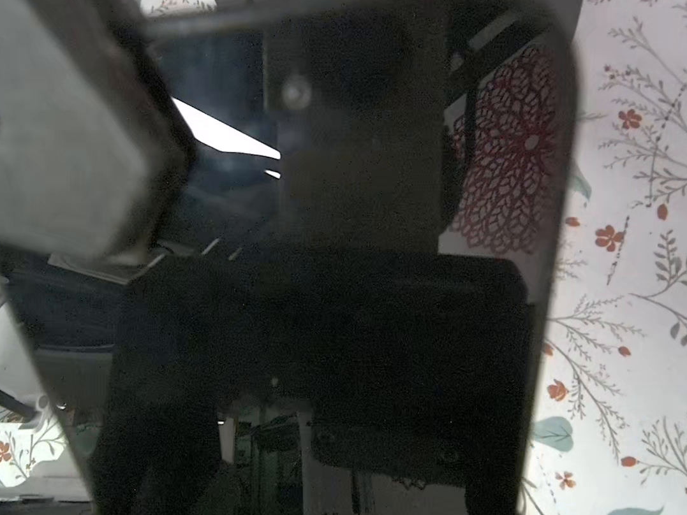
Query: is the point at (613, 0) nearer to camera compared to the point at (678, 279)
Reply YES or NO.
Result: NO
Query: The point at (53, 499) or the point at (626, 124), farther from camera?
Result: the point at (626, 124)
Query: From the camera, how far is the point at (627, 112)?
Result: about 317 mm
